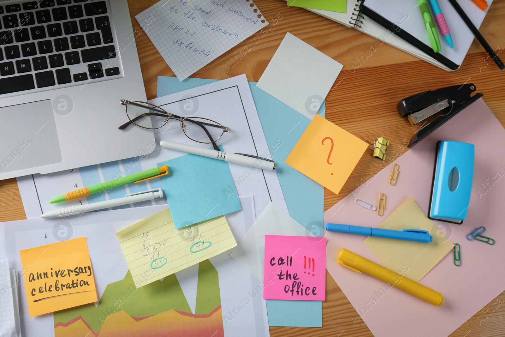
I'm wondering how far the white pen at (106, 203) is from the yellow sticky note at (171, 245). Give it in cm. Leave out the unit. 9.1
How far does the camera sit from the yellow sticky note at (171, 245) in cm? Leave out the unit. 47.8
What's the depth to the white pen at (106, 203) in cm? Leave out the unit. 47.3
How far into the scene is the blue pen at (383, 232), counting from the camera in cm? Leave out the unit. 48.9
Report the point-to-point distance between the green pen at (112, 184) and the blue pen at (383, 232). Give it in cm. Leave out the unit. 32.8
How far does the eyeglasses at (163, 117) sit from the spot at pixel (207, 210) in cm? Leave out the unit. 12.5
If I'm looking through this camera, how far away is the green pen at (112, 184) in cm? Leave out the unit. 47.2
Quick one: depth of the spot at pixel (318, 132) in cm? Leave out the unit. 49.7
